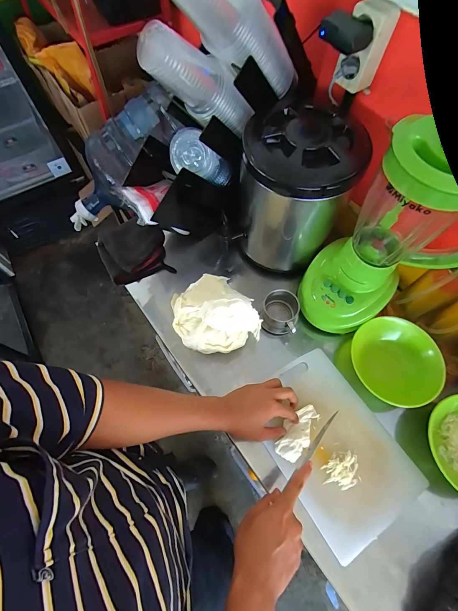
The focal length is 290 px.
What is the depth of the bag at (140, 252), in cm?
70.0
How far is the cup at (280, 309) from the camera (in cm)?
63.9
